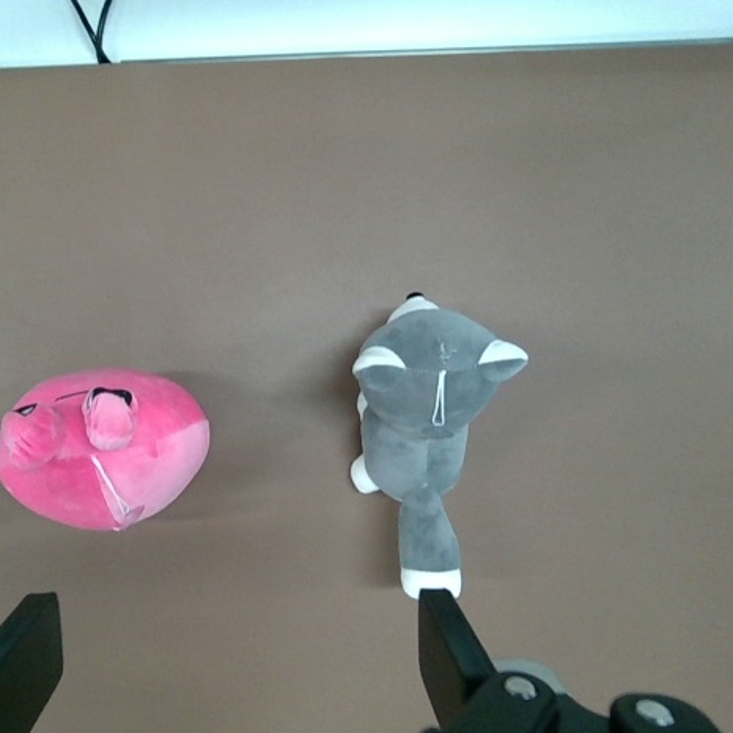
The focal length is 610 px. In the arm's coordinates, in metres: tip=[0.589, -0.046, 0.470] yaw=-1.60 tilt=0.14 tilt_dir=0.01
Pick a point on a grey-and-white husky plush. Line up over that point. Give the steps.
Grey-and-white husky plush: pixel (428, 370)
Where the gripper would land: (269, 447)
Offset right in the picture ≈ 0.130 m
Offset up in the picture ≈ 0.074 m
Picture right, in the arm's axes = (cos(yaw), sin(yaw)) = (cos(-1.60), sin(-1.60)) = (-0.029, -1.000)
Picture up, in the arm's axes = (-sin(yaw), cos(yaw)) = (1.000, -0.029)
Move = offset right × picture right + offset up × picture up = 0.130 × (-0.029, -1.000) + 0.074 × (1.000, -0.029) = (0.070, -0.132) m
New position = tip + move = (0.589, -0.046) + (0.070, -0.132) = (0.659, -0.178) m
Distance to move = √(0.070² + (-0.132)²) = 0.149 m
Lined up to begin with (within 0.02 m)? 0.149 ≥ 0.02, so no
